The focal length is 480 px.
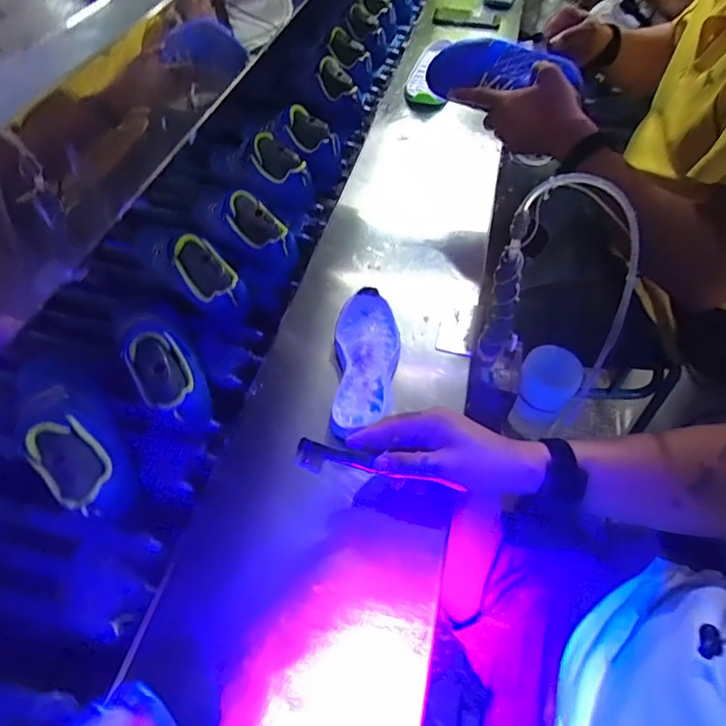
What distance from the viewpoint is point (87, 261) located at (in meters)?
0.71

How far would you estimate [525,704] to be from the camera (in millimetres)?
439

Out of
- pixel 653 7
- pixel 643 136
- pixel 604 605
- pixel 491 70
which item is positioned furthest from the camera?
pixel 653 7

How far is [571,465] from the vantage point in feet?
1.37

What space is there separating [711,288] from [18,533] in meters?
0.80

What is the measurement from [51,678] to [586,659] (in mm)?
477

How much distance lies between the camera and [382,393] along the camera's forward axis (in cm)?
52.9

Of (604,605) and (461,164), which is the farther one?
(461,164)

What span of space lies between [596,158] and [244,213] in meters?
0.45

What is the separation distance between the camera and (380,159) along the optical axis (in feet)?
3.29

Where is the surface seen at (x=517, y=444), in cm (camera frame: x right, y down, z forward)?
(14.1, 7.5, 43.5)

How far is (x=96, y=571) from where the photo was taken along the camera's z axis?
467 millimetres

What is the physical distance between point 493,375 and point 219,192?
52.3 centimetres

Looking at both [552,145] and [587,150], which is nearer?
[587,150]

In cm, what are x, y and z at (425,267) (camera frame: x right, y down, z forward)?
(9.1, -13.8, 69.1)

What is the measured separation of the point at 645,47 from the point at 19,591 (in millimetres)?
1088

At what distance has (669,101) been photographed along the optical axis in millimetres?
683

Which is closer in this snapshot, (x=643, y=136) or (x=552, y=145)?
(x=552, y=145)

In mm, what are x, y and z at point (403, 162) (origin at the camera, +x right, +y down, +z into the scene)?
(88, -431, 1023)

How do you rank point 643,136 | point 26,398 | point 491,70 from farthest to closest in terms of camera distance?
point 643,136 → point 491,70 → point 26,398

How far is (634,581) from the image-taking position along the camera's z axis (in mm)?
478

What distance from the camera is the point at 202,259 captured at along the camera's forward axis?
23.87 inches

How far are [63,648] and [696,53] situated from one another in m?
0.98
